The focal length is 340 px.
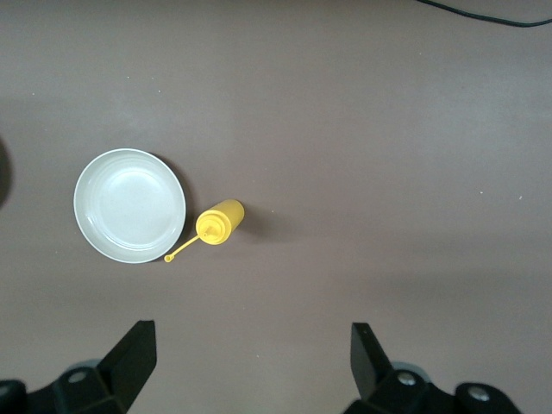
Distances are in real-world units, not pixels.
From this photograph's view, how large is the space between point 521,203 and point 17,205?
0.888 meters

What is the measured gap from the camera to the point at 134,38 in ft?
1.819

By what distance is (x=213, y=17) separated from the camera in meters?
0.542

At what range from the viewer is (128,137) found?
0.578 meters

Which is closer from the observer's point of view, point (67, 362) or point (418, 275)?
point (418, 275)

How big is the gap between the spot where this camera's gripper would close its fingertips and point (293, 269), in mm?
432

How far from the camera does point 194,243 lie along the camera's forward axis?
59.6 centimetres

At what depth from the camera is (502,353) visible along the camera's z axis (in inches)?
23.27

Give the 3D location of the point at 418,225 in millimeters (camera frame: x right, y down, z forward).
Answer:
(240, 29, 569)

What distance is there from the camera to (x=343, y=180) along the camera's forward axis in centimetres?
56.6

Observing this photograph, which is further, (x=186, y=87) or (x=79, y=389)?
(x=186, y=87)

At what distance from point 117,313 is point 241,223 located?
296 millimetres

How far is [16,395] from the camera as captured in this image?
0.098 meters

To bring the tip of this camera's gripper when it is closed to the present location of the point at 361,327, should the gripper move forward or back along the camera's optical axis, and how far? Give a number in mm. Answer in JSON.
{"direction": "back", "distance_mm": 27}

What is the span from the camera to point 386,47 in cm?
53.4

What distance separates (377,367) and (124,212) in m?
0.569

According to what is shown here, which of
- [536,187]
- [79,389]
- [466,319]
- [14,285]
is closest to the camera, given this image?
[79,389]

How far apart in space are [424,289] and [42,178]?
2.333ft

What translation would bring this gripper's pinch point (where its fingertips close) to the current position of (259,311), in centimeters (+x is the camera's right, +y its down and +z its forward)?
(-2.4, 12.8, 44.3)

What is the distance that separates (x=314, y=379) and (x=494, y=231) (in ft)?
1.358

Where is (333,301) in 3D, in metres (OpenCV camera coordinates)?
(0.098, 0.166, 0.595)

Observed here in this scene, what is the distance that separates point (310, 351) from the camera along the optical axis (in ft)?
2.006

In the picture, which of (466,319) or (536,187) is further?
(466,319)

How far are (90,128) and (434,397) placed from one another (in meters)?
0.640

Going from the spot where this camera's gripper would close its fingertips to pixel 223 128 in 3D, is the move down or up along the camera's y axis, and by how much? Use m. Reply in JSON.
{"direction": "up", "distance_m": 0.195}

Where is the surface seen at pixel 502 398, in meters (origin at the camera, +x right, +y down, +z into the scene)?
(0.064, 0.054, 0.094)

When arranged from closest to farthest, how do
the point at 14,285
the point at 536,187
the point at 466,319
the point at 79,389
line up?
the point at 79,389
the point at 536,187
the point at 466,319
the point at 14,285
